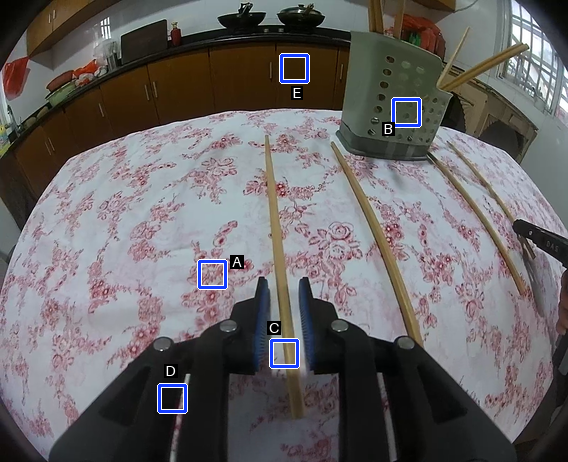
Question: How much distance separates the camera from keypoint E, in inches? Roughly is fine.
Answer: approx. 40 inches

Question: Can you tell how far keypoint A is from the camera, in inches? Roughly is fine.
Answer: approx. 5 inches

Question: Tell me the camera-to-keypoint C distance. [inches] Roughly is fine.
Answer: approx. 4 inches

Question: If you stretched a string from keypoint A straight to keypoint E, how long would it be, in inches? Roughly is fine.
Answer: approx. 53 inches

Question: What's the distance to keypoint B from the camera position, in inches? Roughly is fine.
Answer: approx. 7 inches

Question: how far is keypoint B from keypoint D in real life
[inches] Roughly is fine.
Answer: approx. 11 inches

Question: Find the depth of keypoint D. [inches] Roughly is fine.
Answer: approx. 2 inches

